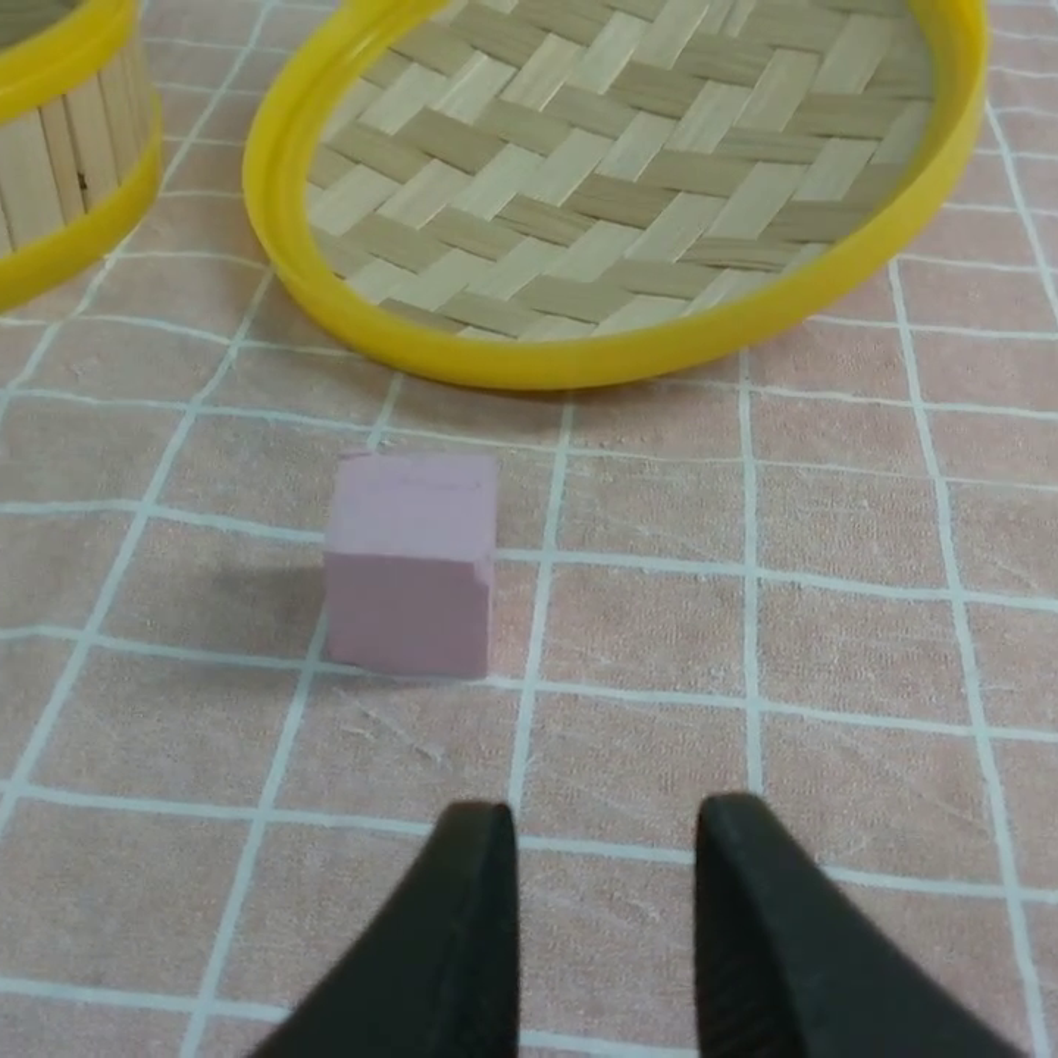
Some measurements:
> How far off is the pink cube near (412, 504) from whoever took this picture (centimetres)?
27.4 cm
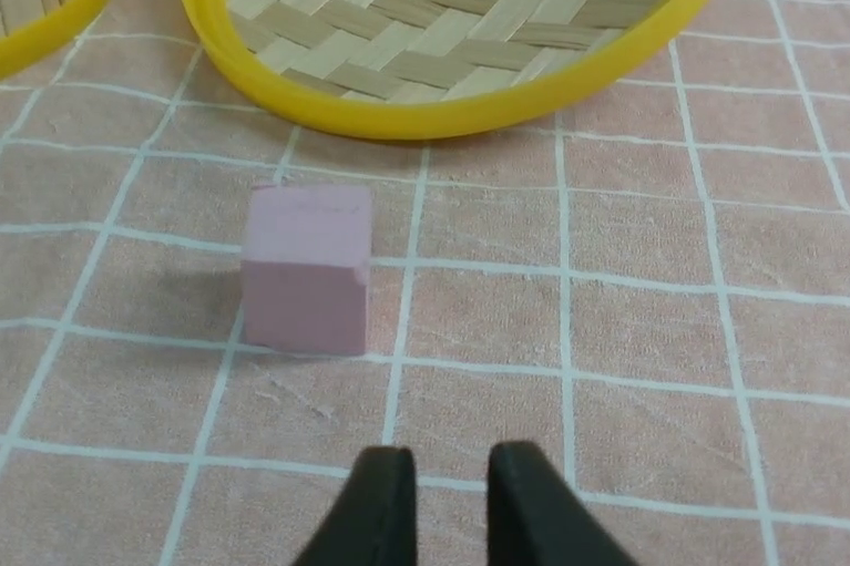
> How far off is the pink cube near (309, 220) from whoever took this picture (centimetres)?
27.4 cm
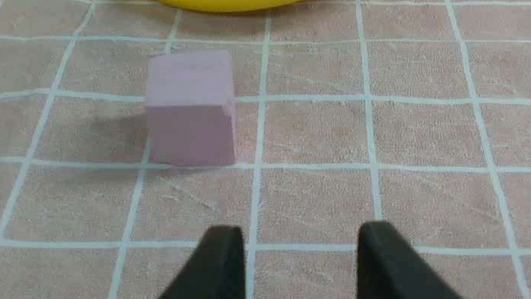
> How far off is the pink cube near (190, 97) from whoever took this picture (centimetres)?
26.4 cm
